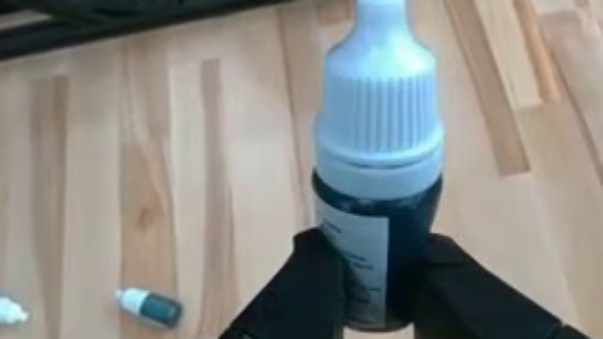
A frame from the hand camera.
<question>For this image, determine the depth of the small food coloring bottle @ (377, 179).</question>
<answer>9.1cm.</answer>
<question>Which is at less depth: the surface at (183, 14) or the surface at (141, 274)?</question>
<answer>The surface at (141, 274).</answer>
<question>Would the surface at (49, 289) be more than 30cm from the camera in this shot? True or false?</question>
<answer>True.</answer>
<question>Estimate the camera's range to the surface at (445, 324).</question>
<answer>8.7cm.</answer>
<question>How far from the camera would you say the surface at (157, 333) is?</question>
<answer>50.3cm.</answer>
<question>Does the surface at (278, 108) lie farther from the camera than the surface at (505, 225)? True or false?</question>
<answer>True.</answer>
